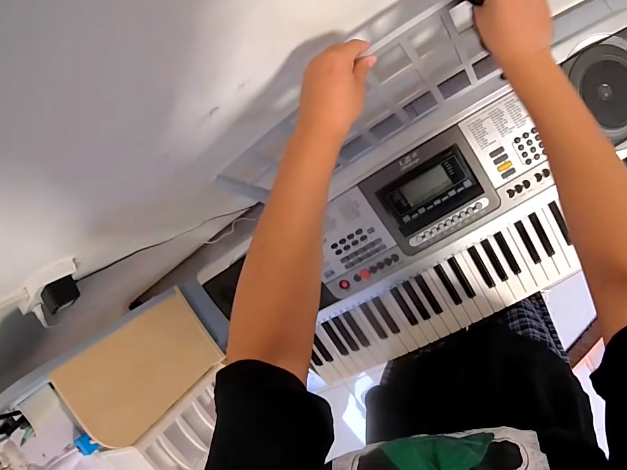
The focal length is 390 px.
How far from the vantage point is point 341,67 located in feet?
1.137

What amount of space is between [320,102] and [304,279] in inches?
6.39

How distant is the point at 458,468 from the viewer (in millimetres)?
230

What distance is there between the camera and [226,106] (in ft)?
1.492

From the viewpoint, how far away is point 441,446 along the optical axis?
26.3 centimetres

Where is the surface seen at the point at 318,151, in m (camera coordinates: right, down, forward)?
(0.003, -0.076, 0.348)

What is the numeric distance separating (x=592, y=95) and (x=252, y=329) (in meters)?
0.579

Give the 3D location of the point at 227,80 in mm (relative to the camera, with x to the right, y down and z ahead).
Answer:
(-99, -167, 398)

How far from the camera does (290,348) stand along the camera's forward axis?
0.330 meters

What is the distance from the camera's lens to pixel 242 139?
0.560 m

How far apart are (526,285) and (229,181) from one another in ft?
1.728

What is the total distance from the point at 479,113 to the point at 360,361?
53.3 cm

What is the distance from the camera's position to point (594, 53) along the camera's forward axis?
0.421 m

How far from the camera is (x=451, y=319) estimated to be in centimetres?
67.4

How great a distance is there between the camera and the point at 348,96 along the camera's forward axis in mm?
355

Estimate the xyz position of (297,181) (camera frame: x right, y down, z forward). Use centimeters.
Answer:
(-1.5, -4.8, 34.5)
